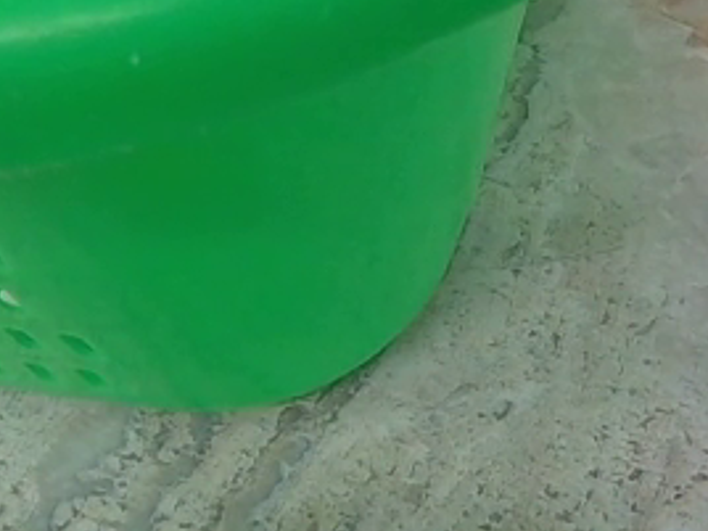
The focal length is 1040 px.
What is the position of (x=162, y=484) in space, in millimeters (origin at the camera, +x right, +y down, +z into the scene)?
(-26, 30, 149)

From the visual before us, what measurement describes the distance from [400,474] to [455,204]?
0.125 ft

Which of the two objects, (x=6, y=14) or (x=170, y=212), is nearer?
(x=6, y=14)

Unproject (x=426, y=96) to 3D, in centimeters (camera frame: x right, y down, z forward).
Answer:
(0.8, -1.7, 10.5)

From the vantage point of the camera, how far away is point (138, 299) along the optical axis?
119 mm

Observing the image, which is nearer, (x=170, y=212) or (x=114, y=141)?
(x=114, y=141)

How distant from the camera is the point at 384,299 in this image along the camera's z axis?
13.7 centimetres

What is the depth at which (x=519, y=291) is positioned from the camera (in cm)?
16.1

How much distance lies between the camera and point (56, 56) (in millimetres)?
59

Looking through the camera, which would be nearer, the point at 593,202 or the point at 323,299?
the point at 323,299

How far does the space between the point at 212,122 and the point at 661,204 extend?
12.1 centimetres

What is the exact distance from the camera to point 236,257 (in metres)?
0.113

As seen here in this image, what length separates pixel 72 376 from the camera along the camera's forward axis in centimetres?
14.6

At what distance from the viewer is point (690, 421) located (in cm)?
14.3

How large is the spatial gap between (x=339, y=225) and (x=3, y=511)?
7.0 cm

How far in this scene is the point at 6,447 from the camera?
6.14 inches

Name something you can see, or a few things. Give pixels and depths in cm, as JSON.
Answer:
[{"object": "basket", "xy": [183, 75], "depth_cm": 6.0}]
